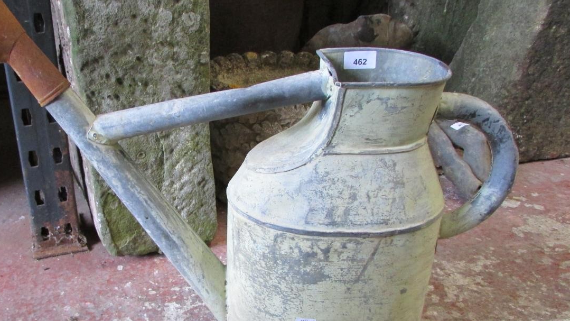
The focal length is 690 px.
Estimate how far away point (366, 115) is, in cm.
63.0
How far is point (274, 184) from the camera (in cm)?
66.0
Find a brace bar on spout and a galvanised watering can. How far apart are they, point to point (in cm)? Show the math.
Brace bar on spout: at (206, 108), depth ≈ 65.0 cm
Galvanised watering can: at (284, 196), depth ≈ 65.4 cm
Difference in the image plane ≈ 11.1 cm
Depth difference = 65.4 − 65.0 = 0.4 cm
Total distance = √(difference in the image plane² + depth difference²) = √(11.1² + 0.4²) = 11.1 cm
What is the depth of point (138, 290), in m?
0.943
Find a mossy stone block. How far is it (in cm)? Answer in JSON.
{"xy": [137, 62], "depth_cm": 90.7}
